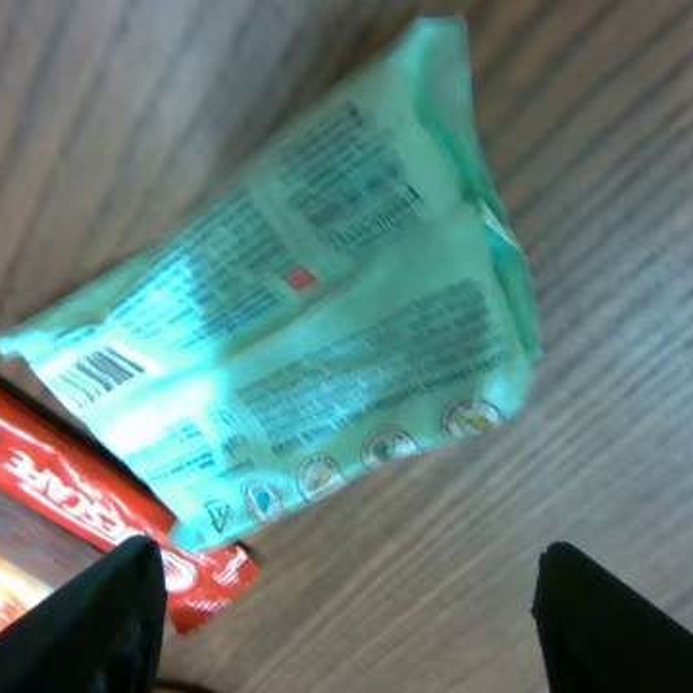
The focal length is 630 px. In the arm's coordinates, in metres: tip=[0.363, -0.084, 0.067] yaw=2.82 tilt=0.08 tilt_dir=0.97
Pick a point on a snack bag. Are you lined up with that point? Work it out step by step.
Snack bag: pixel (305, 345)
Where the gripper would land: (361, 413)
Offset right in the image ~ -0.013 m
Offset up in the image ~ 0.013 m
Image right, in the arm's axes = (cos(yaw), sin(yaw)) = (cos(2.82), sin(2.82)) = (-0.949, 0.316)
Image up, in the arm's axes = (-sin(yaw), cos(yaw)) = (-0.316, -0.949)
Move = offset right * image right + offset up * image up = -0.013 * (-0.949, 0.316) + 0.013 * (-0.316, -0.949) = (0.008, -0.016) m
New position = tip + move = (0.363, -0.084) + (0.008, -0.016) = (0.371, -0.100) m
Distance to move = sqrt(0.008**2 + (-0.016)**2) = 0.018 m
Lined up (within 0.02 m)? 0.018 < 0.02, so yes
